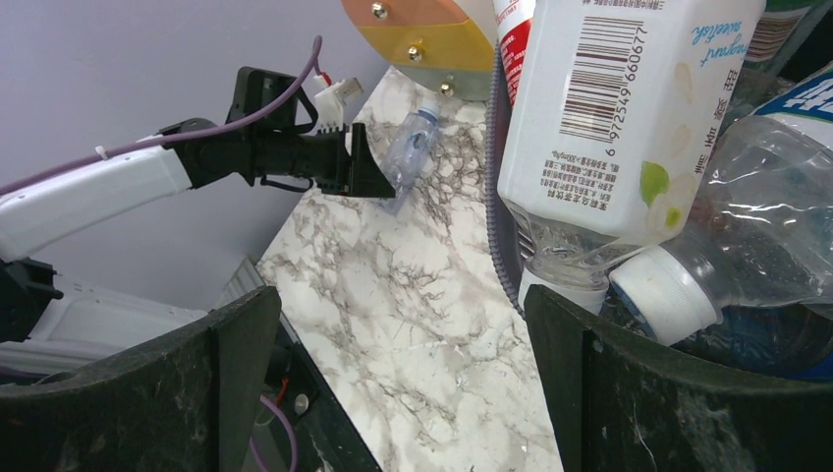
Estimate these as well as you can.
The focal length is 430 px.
Question: How far is the bottle seen at 632,64 laterally from where the fingertips are (mm)? A rough figure will do. Number only. Use signs: + is left.
Answer: -64

Question: How far is it, along the gripper's heading, from the fingertips to the bottle seen at 632,64 (mm)? A rough figure will do. Number only.
Answer: 26

